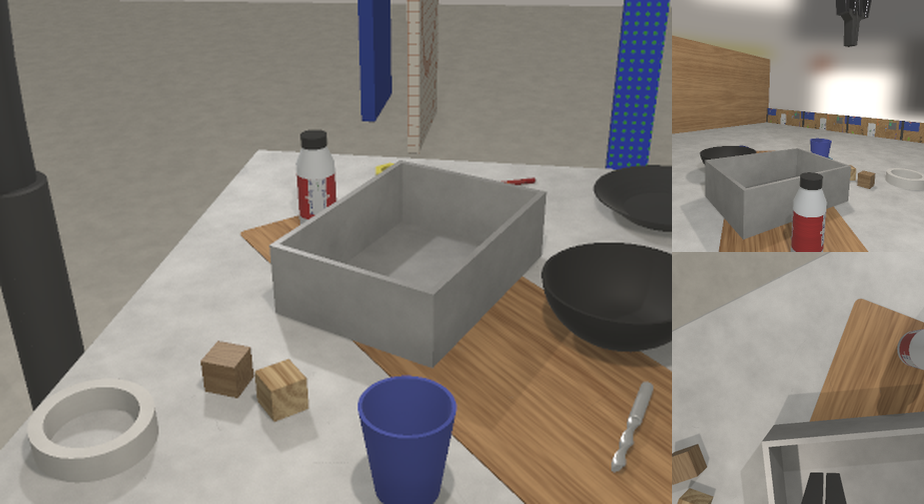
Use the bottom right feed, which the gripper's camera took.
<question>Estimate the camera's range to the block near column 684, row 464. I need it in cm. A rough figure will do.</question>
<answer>43 cm</answer>
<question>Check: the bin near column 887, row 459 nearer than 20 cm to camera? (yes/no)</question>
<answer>no</answer>
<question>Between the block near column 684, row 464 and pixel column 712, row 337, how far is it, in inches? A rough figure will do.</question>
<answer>6 in</answer>
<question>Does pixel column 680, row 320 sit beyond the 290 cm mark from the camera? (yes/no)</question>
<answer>no</answer>
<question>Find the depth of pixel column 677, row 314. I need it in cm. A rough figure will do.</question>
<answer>120 cm</answer>
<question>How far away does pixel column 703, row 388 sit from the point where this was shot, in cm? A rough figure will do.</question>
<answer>45 cm</answer>
